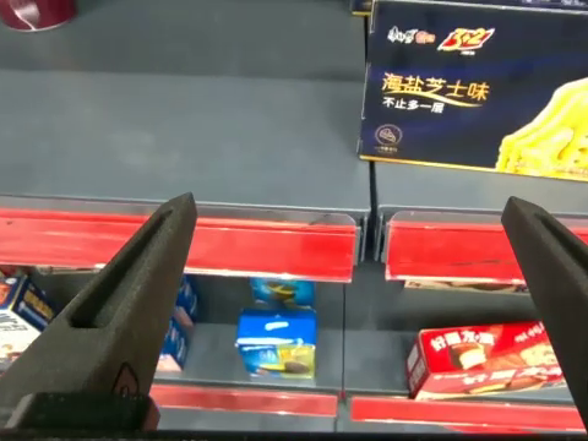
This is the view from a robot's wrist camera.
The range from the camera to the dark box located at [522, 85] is 20.1 centimetres.
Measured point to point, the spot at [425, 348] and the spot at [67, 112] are 43.4 centimetres apart.
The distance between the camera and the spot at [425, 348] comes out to 47.6 centimetres.
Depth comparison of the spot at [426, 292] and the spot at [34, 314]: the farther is the spot at [426, 292].
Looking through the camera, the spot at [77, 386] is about 6.6 centimetres away.
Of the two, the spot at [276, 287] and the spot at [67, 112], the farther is the spot at [276, 287].
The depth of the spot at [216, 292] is 62.4 centimetres.
